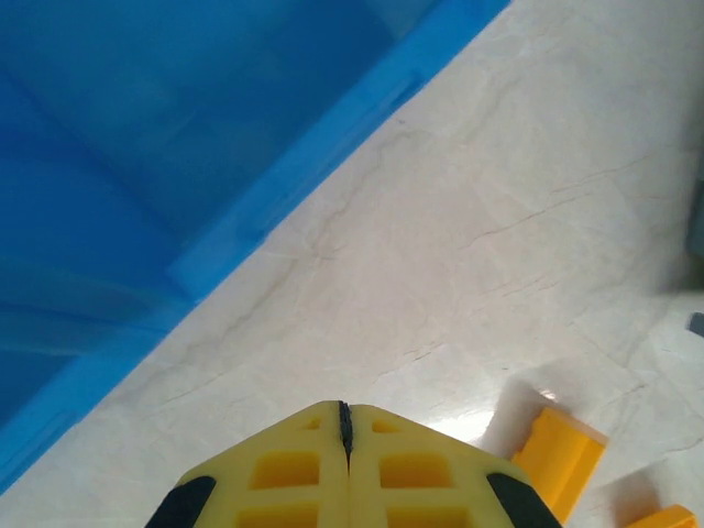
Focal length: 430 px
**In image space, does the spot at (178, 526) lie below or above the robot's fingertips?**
Below.

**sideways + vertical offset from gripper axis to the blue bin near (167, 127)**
Left by 7.3cm, up by 4.6cm.

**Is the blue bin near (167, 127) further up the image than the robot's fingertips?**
Yes.

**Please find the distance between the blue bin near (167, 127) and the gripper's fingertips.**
14.3cm.

